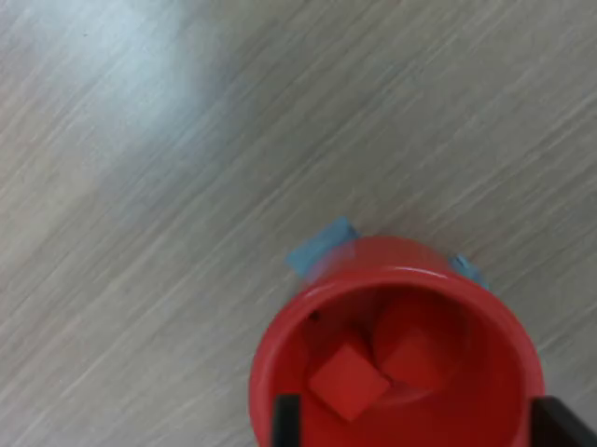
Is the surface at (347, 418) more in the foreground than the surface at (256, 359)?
no
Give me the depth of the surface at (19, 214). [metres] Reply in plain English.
Close to 0.263 metres.
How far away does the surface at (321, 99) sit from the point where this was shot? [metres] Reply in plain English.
0.240 metres or so.
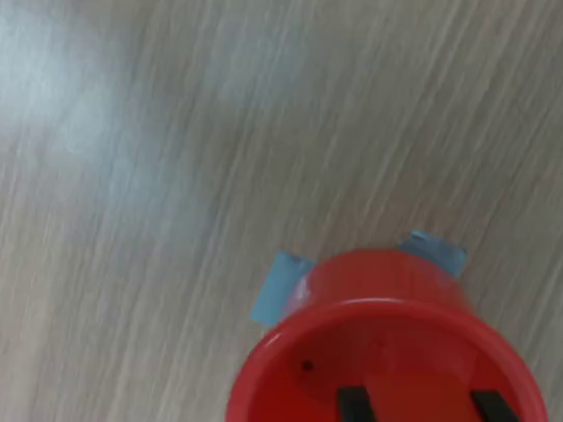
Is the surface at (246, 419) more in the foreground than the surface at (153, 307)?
yes
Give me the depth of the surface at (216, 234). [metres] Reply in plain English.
Close to 0.259 metres.
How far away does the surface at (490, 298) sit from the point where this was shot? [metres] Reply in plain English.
0.252 metres or so.
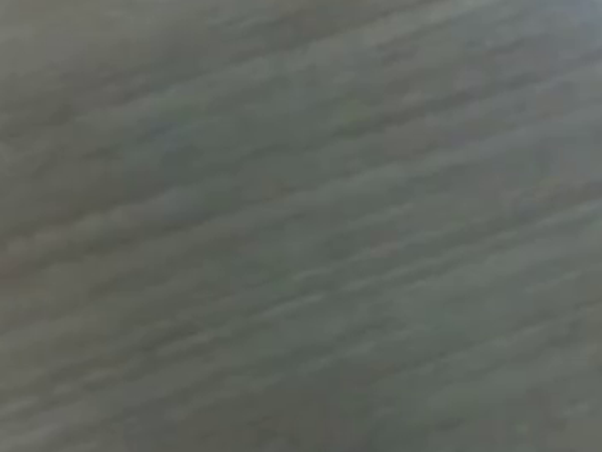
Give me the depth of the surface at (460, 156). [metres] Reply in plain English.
Close to 0.186 metres.
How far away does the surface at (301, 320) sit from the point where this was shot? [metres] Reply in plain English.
0.184 metres or so.
